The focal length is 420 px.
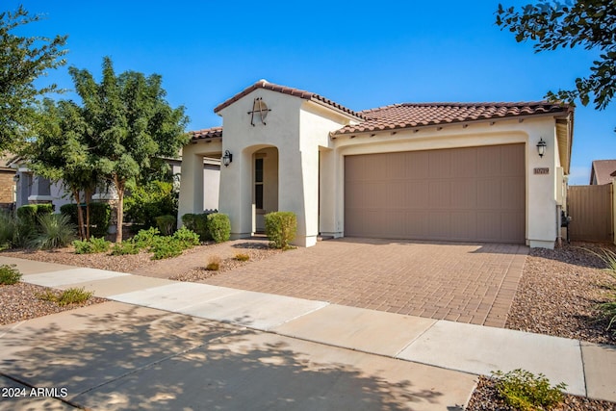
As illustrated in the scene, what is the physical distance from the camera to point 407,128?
43.5ft

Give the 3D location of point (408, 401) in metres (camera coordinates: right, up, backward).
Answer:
(0.87, -1.70, -3.65)

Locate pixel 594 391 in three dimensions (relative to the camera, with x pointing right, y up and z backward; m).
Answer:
(2.57, -1.67, -3.79)

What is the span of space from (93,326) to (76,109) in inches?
395

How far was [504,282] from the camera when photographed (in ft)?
26.1

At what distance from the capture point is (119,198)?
14.6m

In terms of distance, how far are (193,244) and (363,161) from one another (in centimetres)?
636

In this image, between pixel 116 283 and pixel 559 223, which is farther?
pixel 559 223

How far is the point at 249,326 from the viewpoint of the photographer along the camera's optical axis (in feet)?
19.1

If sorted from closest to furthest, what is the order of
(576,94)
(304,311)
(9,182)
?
1. (576,94)
2. (304,311)
3. (9,182)

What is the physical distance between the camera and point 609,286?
23.8ft

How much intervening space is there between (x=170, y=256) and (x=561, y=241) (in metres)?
12.2

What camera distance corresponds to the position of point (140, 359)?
4.65 m

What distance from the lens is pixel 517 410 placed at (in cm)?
345

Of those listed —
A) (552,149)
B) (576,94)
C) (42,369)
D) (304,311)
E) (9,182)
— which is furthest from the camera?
(9,182)

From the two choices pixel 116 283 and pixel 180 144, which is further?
pixel 180 144

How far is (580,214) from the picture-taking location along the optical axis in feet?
51.1

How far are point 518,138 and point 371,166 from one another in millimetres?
4567

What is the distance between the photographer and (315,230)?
44.5 ft

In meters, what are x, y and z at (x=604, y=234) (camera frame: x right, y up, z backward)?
(10.57, -1.03, -15.02)

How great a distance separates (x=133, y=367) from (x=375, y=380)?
251 centimetres

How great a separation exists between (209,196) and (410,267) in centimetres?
1422
